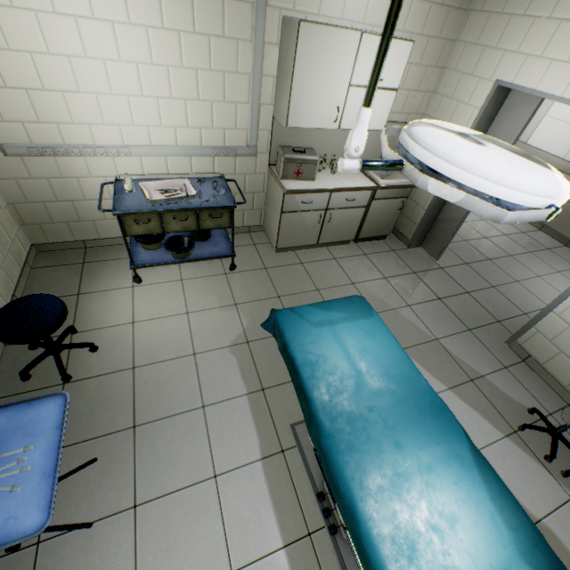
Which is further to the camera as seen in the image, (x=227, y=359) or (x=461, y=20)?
(x=461, y=20)

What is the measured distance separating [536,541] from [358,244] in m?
3.47

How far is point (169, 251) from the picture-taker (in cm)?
297

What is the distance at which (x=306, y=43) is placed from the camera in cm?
243

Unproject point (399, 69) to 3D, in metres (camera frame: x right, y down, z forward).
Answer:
(1.14, -2.15, 2.84)

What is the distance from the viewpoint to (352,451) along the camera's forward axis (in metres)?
1.37

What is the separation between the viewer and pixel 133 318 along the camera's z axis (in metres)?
2.79

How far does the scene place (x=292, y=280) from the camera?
3498 mm

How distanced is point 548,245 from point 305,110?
5097mm

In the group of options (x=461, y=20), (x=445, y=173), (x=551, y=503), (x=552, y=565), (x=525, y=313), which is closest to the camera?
(x=445, y=173)

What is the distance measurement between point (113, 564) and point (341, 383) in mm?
1647

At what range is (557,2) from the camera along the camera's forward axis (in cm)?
241

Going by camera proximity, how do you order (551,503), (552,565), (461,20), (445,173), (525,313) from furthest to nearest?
(525,313), (461,20), (551,503), (552,565), (445,173)

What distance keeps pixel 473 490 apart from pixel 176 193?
3054mm

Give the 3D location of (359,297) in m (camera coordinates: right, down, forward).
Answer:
(0.56, 0.09, 2.15)

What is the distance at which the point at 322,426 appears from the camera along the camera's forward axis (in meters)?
1.44

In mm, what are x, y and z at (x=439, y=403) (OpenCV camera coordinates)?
(875, 673, 1613)

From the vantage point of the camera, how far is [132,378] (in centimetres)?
237

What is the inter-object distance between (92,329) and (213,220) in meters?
1.53

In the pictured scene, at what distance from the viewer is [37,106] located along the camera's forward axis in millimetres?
2422

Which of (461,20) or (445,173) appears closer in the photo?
(445,173)

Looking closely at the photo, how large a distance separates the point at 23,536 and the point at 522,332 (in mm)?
4088

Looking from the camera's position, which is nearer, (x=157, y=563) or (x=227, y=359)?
(x=157, y=563)
